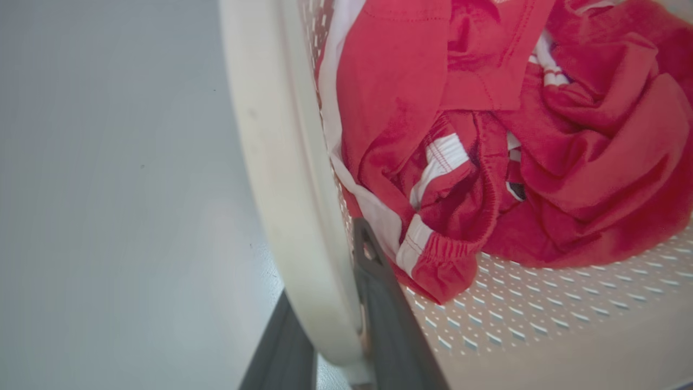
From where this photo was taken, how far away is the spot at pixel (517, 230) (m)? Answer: Roughly 0.176 meters
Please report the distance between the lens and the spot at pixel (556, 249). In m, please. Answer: Roughly 0.166 meters
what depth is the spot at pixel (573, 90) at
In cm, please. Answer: Roughly 14.6 centimeters
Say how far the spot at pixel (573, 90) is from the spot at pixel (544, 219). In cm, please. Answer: Roughly 7.8 centimeters
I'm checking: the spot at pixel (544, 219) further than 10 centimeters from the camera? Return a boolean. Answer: True
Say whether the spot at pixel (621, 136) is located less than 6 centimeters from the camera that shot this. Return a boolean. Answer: False
